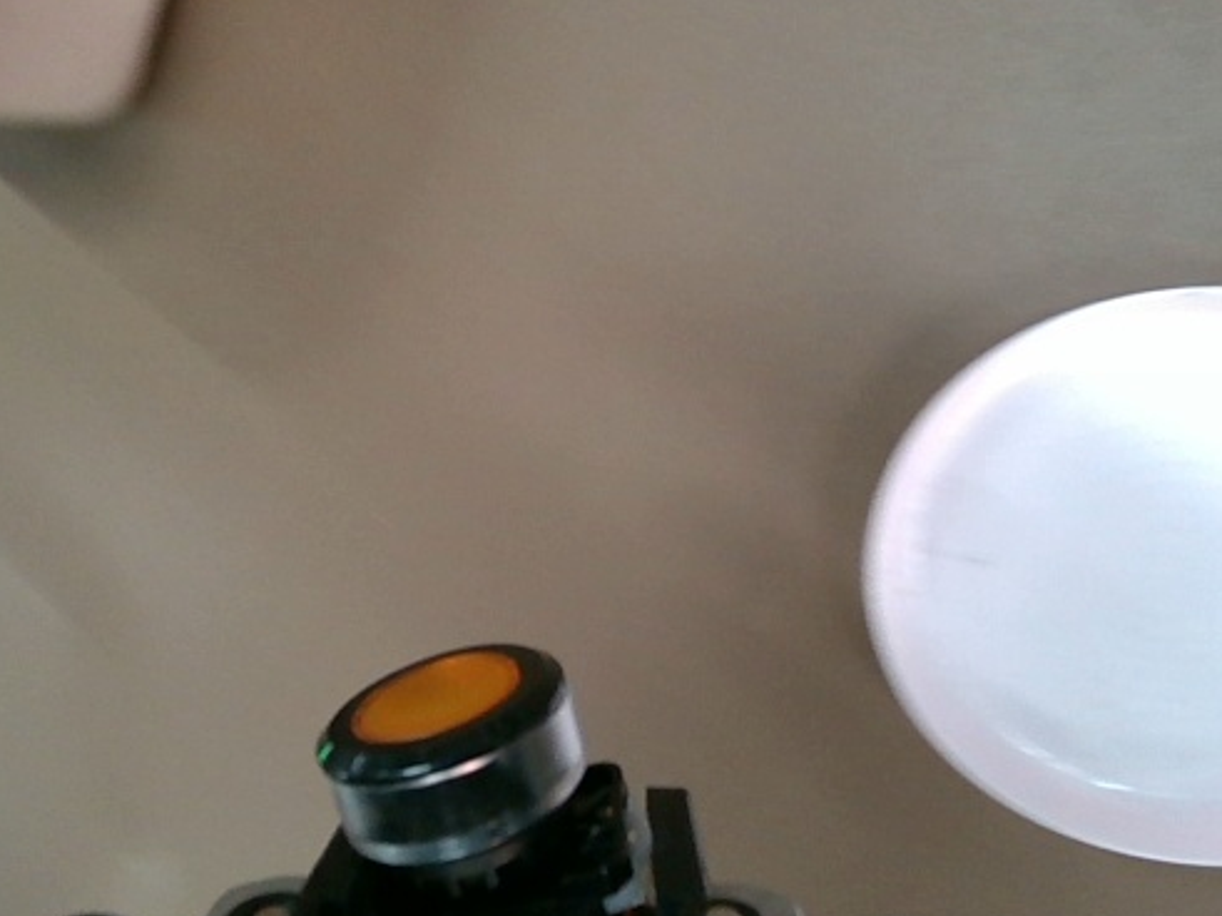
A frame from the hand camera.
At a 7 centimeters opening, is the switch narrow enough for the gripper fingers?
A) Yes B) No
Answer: A
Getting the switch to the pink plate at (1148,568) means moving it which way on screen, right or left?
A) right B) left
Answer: A
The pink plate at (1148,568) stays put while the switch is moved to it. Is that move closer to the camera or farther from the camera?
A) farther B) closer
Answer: A
